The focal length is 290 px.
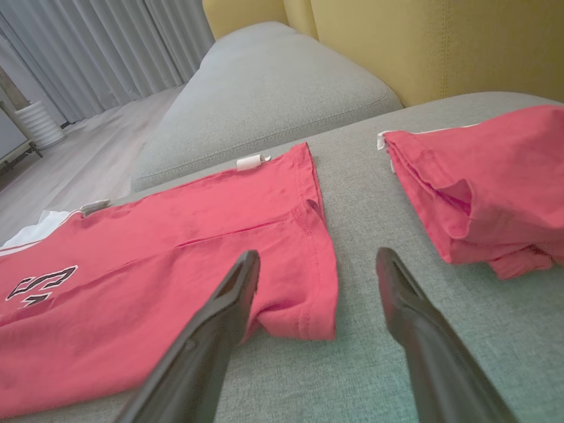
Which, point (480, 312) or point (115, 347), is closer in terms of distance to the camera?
point (480, 312)

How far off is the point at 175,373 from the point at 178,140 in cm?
57.7

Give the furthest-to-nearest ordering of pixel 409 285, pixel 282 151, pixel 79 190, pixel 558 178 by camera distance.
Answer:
pixel 79 190
pixel 282 151
pixel 558 178
pixel 409 285

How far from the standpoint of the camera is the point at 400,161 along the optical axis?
0.193 m

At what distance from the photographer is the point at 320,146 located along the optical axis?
33.0cm

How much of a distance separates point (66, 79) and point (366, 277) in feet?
13.713

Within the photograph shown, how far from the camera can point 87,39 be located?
10.372 feet

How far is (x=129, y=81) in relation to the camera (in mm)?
3391

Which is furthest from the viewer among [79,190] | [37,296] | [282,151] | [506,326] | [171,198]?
[79,190]

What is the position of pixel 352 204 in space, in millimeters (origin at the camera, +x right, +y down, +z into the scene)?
(55, -6, 222)

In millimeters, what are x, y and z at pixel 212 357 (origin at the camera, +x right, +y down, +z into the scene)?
(-17, 35, 69)

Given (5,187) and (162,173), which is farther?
(5,187)

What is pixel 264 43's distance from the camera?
125.1 cm

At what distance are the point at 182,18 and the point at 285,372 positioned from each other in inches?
145.19

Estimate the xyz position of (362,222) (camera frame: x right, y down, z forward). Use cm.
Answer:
(5.8, 0.8, 20.1)

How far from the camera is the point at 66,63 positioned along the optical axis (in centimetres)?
326.4

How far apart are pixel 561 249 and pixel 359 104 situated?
0.448 meters

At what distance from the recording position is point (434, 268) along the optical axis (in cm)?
15.6

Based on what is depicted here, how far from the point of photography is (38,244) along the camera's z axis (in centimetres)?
32.4

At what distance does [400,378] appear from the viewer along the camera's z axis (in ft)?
0.395

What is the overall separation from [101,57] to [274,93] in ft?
11.456

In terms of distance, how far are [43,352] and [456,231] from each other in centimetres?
25.1

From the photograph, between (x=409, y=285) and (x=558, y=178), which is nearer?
(x=409, y=285)
